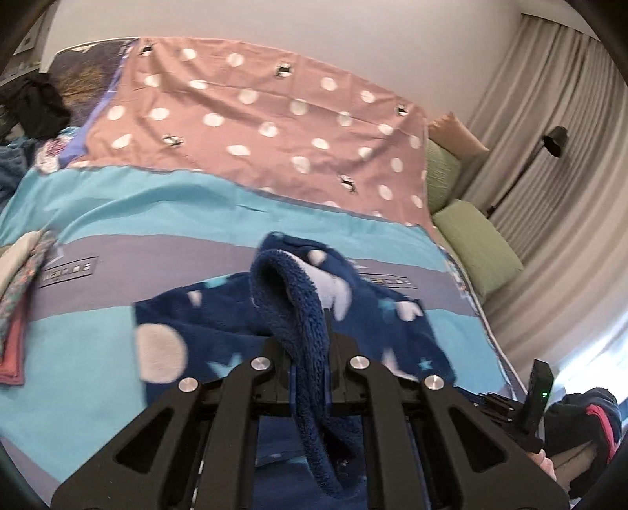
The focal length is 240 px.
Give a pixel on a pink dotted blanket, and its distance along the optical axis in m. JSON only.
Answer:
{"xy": [255, 114], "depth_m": 0.731}

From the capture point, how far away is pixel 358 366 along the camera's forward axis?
7.2 cm

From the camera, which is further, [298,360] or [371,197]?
[371,197]

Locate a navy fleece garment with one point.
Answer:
[299,314]

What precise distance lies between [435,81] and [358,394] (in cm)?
151.7

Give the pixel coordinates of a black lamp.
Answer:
(548, 141)

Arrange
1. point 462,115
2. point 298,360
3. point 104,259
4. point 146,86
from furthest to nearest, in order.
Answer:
point 462,115 → point 146,86 → point 104,259 → point 298,360

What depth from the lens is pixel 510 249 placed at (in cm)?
87.5

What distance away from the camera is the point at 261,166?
0.629 metres

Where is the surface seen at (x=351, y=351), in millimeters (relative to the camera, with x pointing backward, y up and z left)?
(-82, -35, -14)

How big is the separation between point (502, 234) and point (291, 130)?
119.5 cm

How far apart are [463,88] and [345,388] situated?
1692 millimetres

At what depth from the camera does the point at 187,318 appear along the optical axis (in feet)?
0.760

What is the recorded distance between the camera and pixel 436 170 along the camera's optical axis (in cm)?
112.4

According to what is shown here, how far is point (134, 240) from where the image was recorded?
319 mm

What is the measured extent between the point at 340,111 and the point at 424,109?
59.6cm

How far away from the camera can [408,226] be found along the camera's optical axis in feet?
2.791

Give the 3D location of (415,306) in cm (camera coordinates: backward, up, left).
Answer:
(-39.6, -8.9, -18.5)

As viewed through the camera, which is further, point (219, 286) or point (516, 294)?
point (516, 294)

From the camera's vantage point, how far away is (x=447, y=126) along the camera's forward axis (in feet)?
3.287
